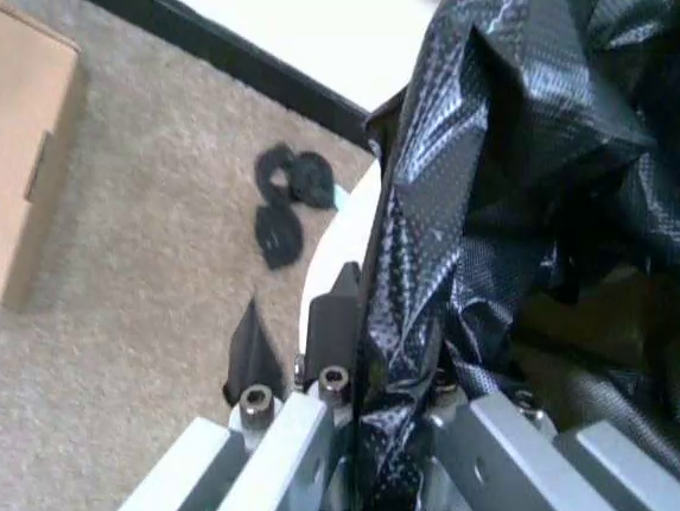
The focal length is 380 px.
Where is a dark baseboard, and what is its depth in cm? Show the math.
Location: (172, 21)
Opposite edges: (229, 73), (246, 42)
Apparent size = sqrt((246 - 229)**2 + (73 - 42)**2) = 35 px
Real size ~ 4.1 cm
Distance = focal length * real size / apparent size = 380 * 4.1 / 35 = 44.5 cm
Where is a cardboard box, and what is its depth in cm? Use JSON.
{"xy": [17, 75], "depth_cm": 32.2}
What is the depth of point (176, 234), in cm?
42.0
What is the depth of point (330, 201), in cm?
52.3
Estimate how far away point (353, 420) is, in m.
0.09
